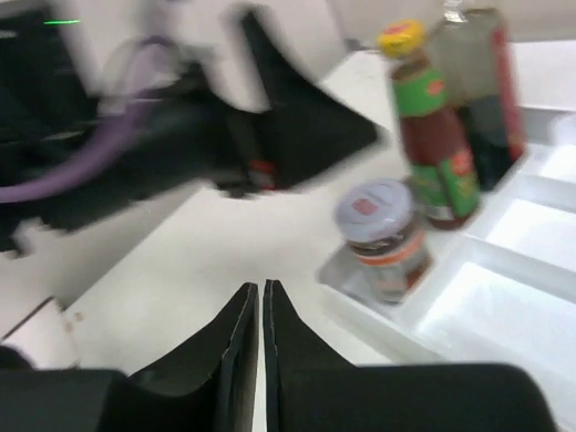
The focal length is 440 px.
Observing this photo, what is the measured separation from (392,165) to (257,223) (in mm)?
186

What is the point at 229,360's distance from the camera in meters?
0.079

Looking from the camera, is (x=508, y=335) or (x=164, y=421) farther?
(x=508, y=335)

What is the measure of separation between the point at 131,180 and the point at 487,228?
0.297 metres

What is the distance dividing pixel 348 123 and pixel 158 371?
21.9 cm

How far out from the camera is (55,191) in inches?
8.91

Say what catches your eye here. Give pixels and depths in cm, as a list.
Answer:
- jar (379, 235): 32.5 cm

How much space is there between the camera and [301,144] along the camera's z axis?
252 mm

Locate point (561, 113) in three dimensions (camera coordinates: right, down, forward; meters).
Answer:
(0.253, -0.095, 0.411)

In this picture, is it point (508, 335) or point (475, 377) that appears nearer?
point (475, 377)

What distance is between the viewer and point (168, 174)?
0.839ft

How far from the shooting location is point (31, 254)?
0.662 m

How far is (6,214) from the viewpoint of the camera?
228mm

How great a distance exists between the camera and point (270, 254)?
51.7 centimetres

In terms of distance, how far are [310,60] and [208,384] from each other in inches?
34.80

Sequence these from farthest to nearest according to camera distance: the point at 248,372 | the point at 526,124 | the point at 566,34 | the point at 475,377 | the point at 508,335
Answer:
the point at 566,34 > the point at 526,124 > the point at 508,335 > the point at 248,372 > the point at 475,377

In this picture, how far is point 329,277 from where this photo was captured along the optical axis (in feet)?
1.328

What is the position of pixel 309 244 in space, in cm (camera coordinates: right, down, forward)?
(2.4, 3.2, 49.8)
